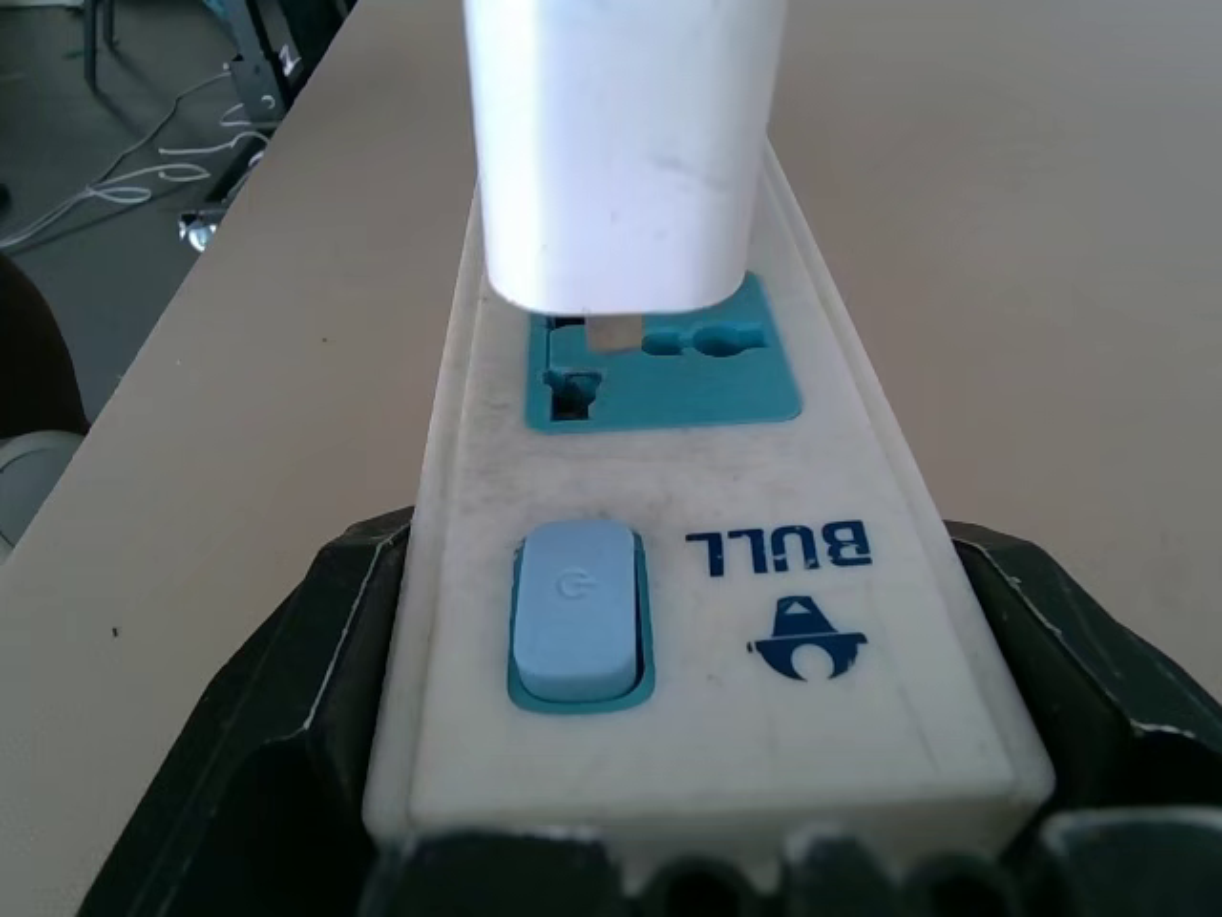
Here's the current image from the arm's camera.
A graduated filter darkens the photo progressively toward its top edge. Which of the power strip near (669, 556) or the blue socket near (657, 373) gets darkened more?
The blue socket
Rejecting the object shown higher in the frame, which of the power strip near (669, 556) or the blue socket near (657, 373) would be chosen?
The power strip
